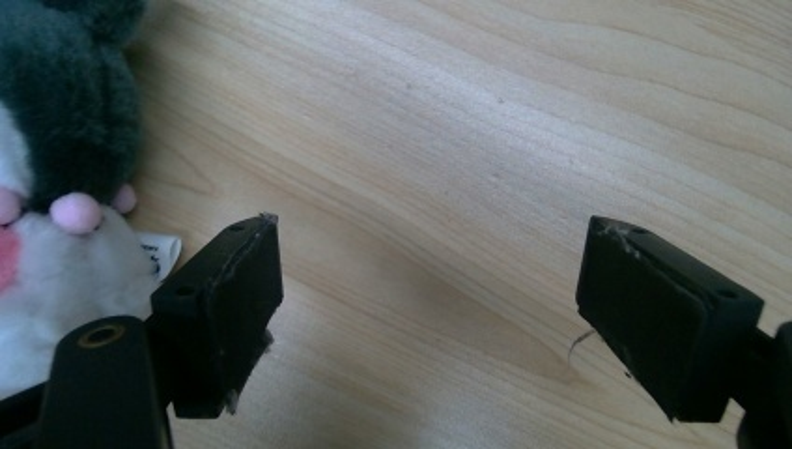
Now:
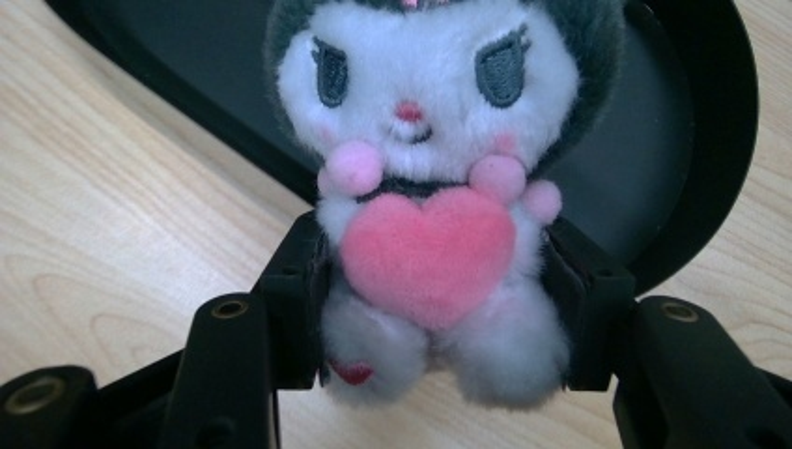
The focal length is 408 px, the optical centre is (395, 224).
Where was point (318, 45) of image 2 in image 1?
out of view
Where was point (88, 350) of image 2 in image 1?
out of view
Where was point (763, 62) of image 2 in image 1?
out of view
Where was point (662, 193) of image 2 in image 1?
out of view
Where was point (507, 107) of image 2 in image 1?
out of view
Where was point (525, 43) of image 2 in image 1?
out of view
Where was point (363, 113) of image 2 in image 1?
out of view
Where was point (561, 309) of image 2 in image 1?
on the gripper
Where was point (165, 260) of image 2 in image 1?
out of view
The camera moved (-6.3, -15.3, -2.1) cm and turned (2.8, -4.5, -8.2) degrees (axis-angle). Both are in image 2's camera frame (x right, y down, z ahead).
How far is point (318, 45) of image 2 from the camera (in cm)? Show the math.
Same point in image 1: out of view, so can't triangulate
Estimated depth ≈ 6.1 cm
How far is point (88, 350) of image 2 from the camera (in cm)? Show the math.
Same point in image 1: out of view, so can't triangulate
Estimated depth ≈ 16.7 cm
